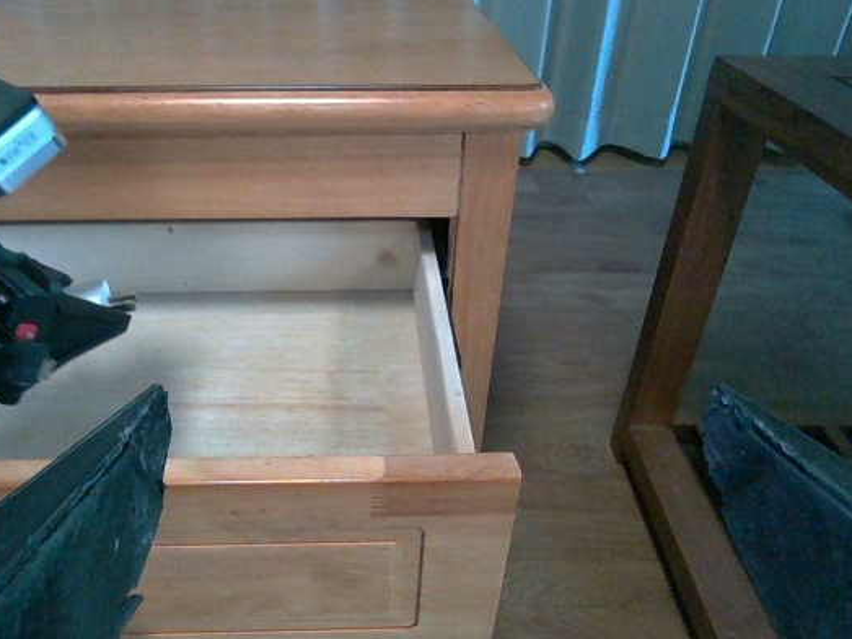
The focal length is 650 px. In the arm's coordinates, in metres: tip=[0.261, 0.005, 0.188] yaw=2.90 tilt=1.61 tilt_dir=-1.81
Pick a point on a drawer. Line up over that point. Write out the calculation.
Drawer: pixel (442, 348)
Going straight down, the gripper lands: below the picture
Gap right in the picture ≈ 0.031 m
Gap up in the picture ≈ 0.234 m
Picture right, in the arm's axes = (cos(yaw), sin(yaw)) = (cos(2.90), sin(2.90)) = (-0.971, 0.239)
Picture up, in the arm's axes = (-sin(yaw), cos(yaw)) = (-0.239, -0.971)
Move = gap right × picture right + gap up × picture up = 0.031 × (-0.971, 0.239) + 0.234 × (-0.239, -0.971) = (-0.086, -0.220) m
Target = tip + move = (0.261, 0.005) + (-0.086, -0.220) = (0.175, -0.215) m
Length of the move = √((-0.086)² + (-0.220)²) = 0.236 m
Lined up before the move (within 0.02 m)? 0.236 ≥ 0.02, so no
